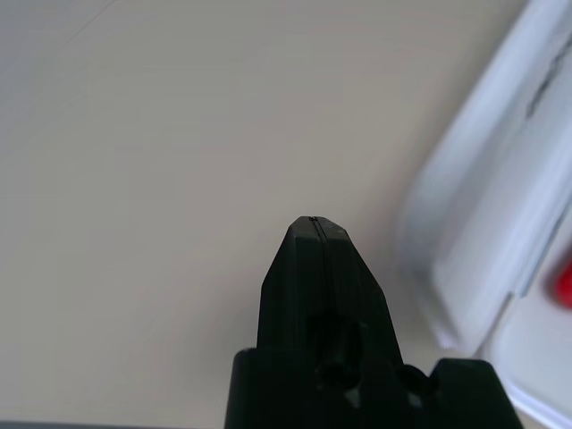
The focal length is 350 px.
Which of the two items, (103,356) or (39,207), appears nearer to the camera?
(103,356)

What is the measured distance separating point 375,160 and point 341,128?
0.095 feet

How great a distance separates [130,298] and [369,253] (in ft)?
0.42

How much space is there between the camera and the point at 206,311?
169 millimetres

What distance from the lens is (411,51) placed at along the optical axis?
0.656 ft

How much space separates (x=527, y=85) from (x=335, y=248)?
147 millimetres

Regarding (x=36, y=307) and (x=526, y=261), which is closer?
(x=526, y=261)

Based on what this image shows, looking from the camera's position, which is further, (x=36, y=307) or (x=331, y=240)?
(x=36, y=307)

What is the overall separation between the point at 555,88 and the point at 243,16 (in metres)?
0.21

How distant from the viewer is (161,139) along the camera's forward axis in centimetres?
23.4

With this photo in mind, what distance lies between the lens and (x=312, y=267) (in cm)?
8.2

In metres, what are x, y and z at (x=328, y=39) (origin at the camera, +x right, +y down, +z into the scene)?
(0.027, -0.113, 0.225)

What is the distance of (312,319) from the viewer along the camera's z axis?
0.228ft

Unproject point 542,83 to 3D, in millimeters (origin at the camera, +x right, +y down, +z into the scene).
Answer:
(120, -62, 164)

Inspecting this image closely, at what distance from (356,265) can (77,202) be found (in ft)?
0.71

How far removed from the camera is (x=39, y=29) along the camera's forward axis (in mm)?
376

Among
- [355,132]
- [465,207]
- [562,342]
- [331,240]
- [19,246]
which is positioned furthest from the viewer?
[19,246]

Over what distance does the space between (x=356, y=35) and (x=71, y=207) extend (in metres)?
0.22

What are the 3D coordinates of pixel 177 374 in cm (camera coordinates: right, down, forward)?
(-4.9, 7.3, 16.0)

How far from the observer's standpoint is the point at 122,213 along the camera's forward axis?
216 millimetres

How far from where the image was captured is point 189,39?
27.6 cm

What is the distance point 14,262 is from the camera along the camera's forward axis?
0.23 m

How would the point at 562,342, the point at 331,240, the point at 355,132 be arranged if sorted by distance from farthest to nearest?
the point at 355,132, the point at 562,342, the point at 331,240
